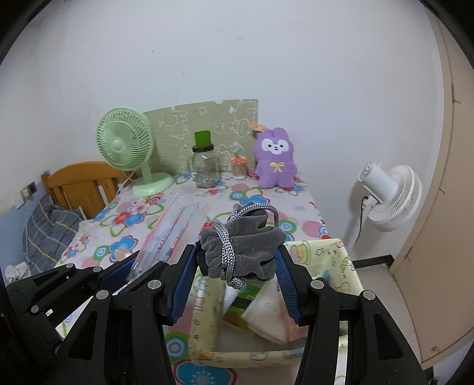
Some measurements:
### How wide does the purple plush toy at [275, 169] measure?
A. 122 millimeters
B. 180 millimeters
A

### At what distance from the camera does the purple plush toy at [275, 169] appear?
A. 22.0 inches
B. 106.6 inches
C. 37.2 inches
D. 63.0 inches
A

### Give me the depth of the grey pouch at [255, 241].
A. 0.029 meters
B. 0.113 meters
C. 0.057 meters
B

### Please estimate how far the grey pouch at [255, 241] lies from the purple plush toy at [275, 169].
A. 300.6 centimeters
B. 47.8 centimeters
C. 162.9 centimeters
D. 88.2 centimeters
B

